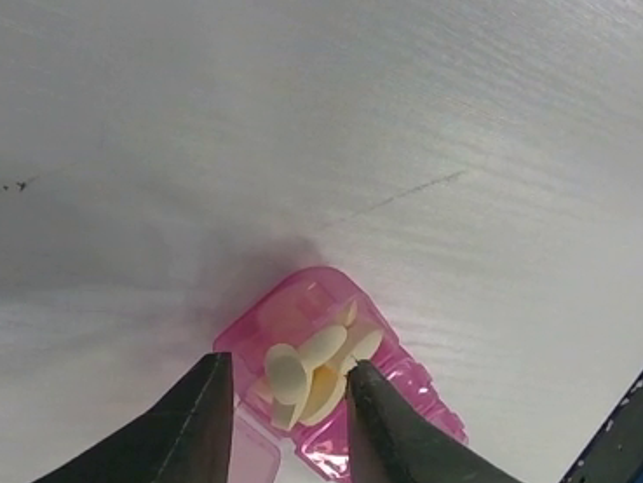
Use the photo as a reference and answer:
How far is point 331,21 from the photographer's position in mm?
144

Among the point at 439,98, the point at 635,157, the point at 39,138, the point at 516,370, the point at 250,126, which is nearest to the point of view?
the point at 39,138

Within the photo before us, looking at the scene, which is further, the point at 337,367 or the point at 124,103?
the point at 337,367

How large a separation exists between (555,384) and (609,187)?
0.288 ft

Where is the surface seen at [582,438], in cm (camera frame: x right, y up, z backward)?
(11.7, -8.9, -30.6)

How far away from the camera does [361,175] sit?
0.552 ft

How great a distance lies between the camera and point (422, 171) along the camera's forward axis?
6.99 inches

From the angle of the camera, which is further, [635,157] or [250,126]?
[635,157]

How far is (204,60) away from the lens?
13.4 centimetres

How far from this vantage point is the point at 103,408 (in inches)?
6.48

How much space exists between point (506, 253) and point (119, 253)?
12.0 centimetres

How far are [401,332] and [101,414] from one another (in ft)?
0.30

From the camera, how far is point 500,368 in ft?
0.80

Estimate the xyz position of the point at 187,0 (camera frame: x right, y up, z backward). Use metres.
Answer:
(-0.025, 0.044, -0.127)

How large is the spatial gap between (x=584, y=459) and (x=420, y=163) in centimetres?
21.0

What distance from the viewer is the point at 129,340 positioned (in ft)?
0.52

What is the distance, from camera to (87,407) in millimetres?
162

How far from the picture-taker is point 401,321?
0.20 metres

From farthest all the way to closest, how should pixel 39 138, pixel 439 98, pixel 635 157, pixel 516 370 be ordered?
pixel 516 370
pixel 635 157
pixel 439 98
pixel 39 138

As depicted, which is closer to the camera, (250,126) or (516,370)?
(250,126)

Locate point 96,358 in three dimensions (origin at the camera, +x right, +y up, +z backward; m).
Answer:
(-0.053, -0.028, -0.157)

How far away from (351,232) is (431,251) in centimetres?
3.0

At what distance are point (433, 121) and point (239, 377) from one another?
0.258 feet
